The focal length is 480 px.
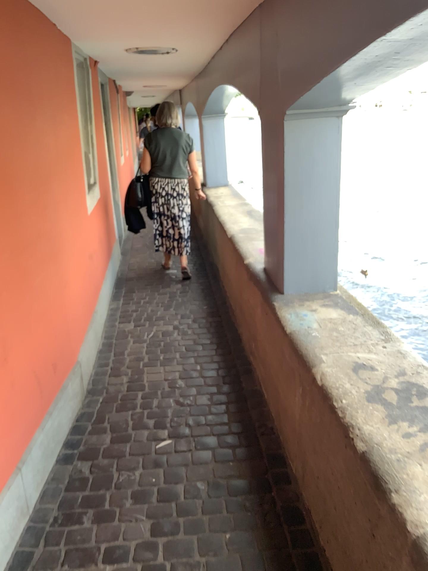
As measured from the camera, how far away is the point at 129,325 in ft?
11.6

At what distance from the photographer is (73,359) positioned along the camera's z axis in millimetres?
2574

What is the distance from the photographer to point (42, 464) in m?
2.01

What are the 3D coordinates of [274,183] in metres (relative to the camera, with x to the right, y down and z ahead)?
(0.28, -0.44, 2.21)

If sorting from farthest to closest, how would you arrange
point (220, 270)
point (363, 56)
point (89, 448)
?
point (220, 270), point (89, 448), point (363, 56)

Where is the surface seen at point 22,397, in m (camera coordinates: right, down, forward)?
(-0.74, 0.46, 1.86)

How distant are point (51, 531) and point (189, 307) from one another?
7.27 ft

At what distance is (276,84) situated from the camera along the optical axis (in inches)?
81.2

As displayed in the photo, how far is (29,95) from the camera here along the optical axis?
2.02 m

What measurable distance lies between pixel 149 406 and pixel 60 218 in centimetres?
108

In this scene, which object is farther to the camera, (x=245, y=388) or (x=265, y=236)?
(x=245, y=388)

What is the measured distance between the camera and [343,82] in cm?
165

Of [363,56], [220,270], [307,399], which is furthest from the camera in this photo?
[220,270]

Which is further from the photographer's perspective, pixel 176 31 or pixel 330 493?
pixel 176 31

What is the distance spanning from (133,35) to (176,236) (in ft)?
6.38

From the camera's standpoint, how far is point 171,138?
4402 mm

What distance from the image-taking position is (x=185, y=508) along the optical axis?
1.88 metres

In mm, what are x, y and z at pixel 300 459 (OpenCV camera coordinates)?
(344, 705, 1874)

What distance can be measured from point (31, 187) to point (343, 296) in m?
1.50

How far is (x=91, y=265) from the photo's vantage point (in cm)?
331

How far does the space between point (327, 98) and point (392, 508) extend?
1.47m

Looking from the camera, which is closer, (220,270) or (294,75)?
(294,75)

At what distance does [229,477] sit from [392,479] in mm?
1002
